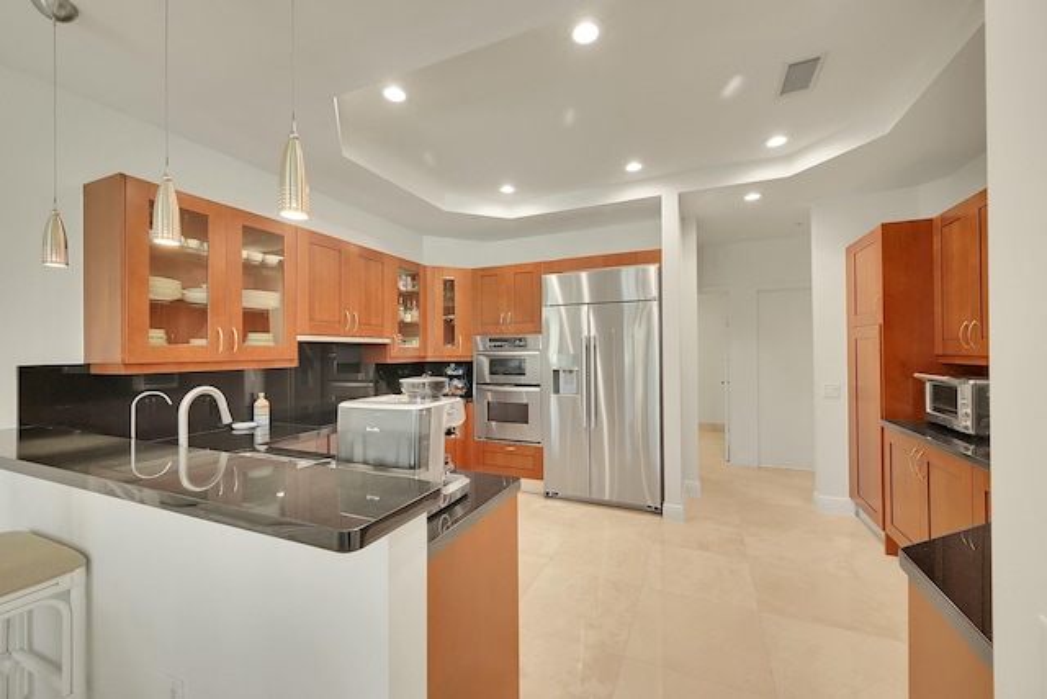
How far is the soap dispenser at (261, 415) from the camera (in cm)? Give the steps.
Opposite edges: (261, 392), (261, 444)
Actual size ~ 33.6 cm
Apparent size = 444 - 392 = 52 px
Focal length ~ 430 px
Depth = focal length * actual size / apparent size = 430 * 33.6 / 52 = 277.8 cm
